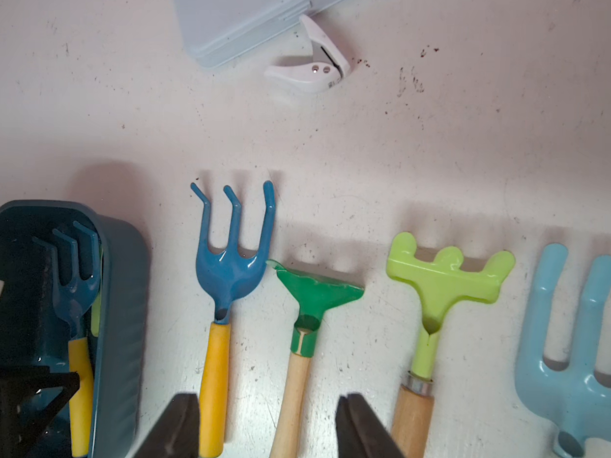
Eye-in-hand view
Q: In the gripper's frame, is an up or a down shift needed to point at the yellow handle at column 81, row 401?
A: down
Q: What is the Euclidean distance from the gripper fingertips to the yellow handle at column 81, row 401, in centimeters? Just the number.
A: 30.3
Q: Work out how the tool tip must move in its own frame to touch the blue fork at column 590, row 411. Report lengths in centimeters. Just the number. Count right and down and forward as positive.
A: 19.1, 9.6, 7.1
